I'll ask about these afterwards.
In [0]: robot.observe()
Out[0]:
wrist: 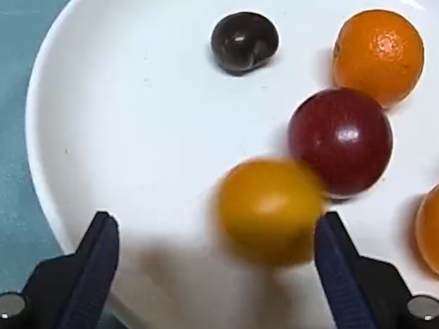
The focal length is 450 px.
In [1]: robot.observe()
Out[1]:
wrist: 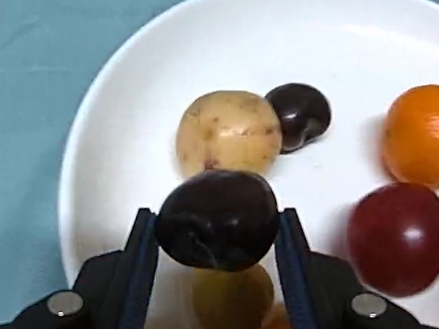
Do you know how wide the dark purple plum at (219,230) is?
31 mm.
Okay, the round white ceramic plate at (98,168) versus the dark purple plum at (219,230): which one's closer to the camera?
The dark purple plum.
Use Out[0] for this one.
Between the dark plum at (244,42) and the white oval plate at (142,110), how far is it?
56 mm.
